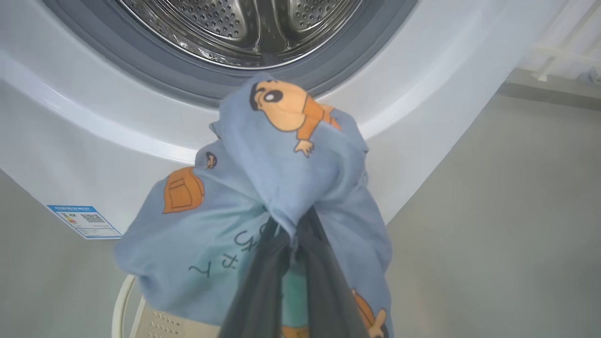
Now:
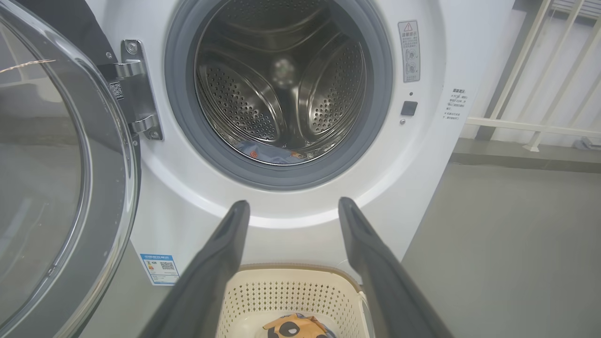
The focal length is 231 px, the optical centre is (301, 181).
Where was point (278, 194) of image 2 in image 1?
hidden
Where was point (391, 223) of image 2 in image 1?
[401, 163]
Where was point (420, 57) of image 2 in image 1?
out of view
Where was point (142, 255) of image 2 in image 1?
[51, 207]
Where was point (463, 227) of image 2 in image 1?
[462, 163]
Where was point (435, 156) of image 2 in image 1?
[496, 60]
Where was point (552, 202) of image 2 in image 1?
[553, 138]
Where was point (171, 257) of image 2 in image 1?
[92, 208]
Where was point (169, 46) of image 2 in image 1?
out of view
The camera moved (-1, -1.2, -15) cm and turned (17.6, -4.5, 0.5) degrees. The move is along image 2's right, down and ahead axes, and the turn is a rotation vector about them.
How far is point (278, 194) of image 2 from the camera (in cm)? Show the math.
Match in image 1: hidden, so can't triangulate
Depth: about 43.5 cm
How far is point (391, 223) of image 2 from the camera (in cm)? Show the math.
Match in image 1: (401, 163)
Lens distortion: small
Corrected for the turn = (401, 163) rotated by (-17.6, 4.5, -0.5) degrees = (426, 235)
Shift in x = 426 - 391 = 35 px
Pixels from centre = 426 - 301 = 125 px
Depth = (focal length * move right - pixels from centre * move ahead) / shift = (231 * (-1) - 125 * (-15)) / 35 = (-231 - (-1875)) / 35 = 1644 / 35 = 47.0 cm
